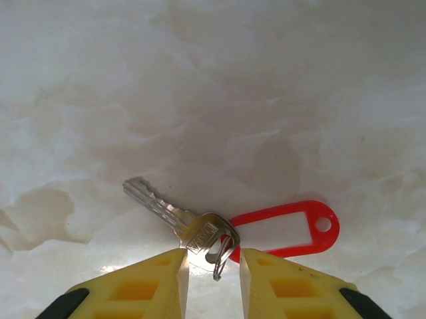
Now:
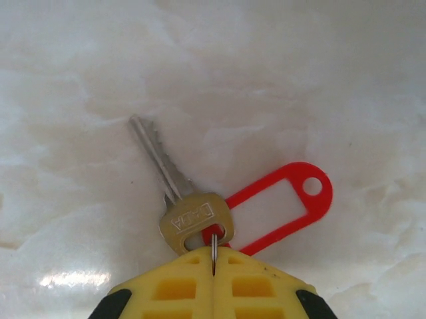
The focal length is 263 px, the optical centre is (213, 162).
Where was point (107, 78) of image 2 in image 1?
[144, 103]
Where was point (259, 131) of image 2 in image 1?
[275, 135]
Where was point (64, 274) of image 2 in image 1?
[123, 262]
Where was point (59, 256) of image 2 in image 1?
[118, 249]
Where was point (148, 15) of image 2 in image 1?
[172, 47]
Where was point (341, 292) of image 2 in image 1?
[365, 275]
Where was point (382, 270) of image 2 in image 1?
[405, 255]
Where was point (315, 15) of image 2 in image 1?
[319, 26]
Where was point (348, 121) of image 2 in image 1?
[359, 119]
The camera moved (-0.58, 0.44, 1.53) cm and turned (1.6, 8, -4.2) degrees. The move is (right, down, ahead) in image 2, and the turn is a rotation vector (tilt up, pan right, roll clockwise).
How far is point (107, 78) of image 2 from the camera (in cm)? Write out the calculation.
Match in image 1: (144, 103)
Lens distortion: small
Without the rotation = (144, 103) rotated by (-1.6, -8, 4.2) degrees = (108, 102)
Parallax in y = 102 − 78 = 24 px
Pixels from centre = 102 − 162 = -60 px
Depth = (focal length × move down − pixels from centre × move ahead) ÷ parallax = (263 × 0.44 − (-60) × 1.53) ÷ 24 = (115.72 − (-91.8)) ÷ 24 = 207.52 ÷ 24 = 8.6 cm
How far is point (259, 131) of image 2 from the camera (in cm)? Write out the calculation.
Match in image 1: (275, 135)
Lens distortion: small
Without the rotation = (275, 135) rotated by (-1.6, -8, 4.2) degrees = (239, 146)
Parallax in x = 239 − 259 = -20 px
Pixels from centre = 239 − 213 = 26 px
Depth = (focal length × move right − pixels from centre × move ahead) ÷ parallax = (263 × (-0.58) − 26 × 1.53) ÷ (-20) = (-152.54 − 39.78) ÷ (-20) = -192.32 ÷ (-20) = 9.6 cm
